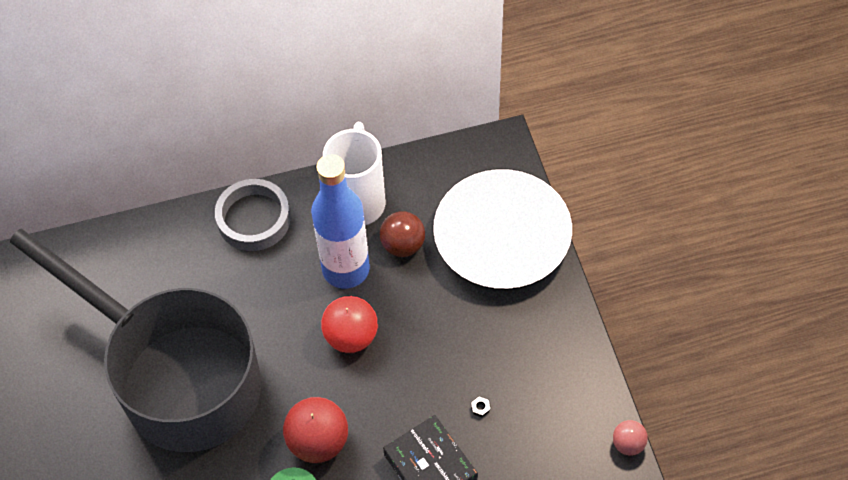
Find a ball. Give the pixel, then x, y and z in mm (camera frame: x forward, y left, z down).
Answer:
(630, 437), at (1575, -235, 225)

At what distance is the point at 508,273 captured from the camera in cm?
172.4

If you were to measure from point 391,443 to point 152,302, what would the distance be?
326 mm

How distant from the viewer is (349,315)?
1636mm

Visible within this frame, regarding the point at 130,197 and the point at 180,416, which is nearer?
the point at 180,416

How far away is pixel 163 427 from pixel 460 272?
1.321 feet

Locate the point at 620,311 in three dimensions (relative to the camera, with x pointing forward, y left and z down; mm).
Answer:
(2388, -339, 123)

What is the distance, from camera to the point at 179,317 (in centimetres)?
167.3

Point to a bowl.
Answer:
(502, 228)

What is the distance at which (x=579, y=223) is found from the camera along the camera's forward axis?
2.48 metres

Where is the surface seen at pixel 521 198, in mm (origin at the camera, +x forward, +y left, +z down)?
(1771, -125, -53)

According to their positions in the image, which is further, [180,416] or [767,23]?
[767,23]

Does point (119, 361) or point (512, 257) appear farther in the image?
point (512, 257)

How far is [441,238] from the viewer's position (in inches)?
68.02

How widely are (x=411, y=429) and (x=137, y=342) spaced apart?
1.143ft

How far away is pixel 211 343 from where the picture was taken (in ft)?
5.53

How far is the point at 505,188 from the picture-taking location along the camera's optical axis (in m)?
1.77

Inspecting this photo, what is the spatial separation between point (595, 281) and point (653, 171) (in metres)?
0.26

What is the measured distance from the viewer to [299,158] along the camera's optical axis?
2.03 metres
